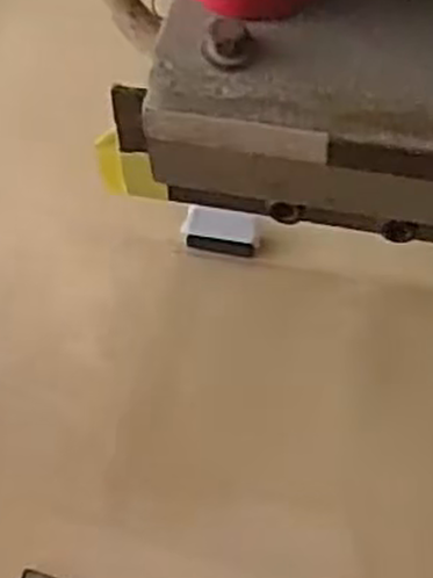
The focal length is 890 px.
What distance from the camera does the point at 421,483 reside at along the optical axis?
25.6 cm

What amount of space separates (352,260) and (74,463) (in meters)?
0.110

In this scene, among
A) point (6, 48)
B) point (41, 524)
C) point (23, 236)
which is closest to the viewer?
point (41, 524)

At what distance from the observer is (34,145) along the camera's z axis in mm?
346

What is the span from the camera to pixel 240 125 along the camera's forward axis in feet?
0.639

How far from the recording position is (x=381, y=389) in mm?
271

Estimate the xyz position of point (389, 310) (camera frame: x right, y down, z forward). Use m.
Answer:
(0.055, 0.007, 0.283)

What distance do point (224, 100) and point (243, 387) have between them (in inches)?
4.35

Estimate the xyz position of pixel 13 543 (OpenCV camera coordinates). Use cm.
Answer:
(-5.7, 7.1, 24.9)

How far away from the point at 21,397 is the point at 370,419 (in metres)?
0.107

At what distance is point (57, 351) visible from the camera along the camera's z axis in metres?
0.286

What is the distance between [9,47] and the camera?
0.370 m

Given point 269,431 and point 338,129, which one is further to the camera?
point 269,431

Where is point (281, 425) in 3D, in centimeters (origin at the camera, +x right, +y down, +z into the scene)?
(2.0, 4.1, 26.8)

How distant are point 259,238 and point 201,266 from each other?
22 mm

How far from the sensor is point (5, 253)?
313 mm

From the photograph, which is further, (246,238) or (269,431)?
(246,238)

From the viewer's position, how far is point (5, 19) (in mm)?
376

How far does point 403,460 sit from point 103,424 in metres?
0.090

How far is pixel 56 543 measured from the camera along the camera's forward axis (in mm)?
251

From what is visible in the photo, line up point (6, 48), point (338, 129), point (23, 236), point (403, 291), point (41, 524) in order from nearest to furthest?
1. point (338, 129)
2. point (41, 524)
3. point (403, 291)
4. point (23, 236)
5. point (6, 48)

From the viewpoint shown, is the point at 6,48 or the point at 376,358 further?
the point at 6,48

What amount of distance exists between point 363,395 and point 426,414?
0.063ft
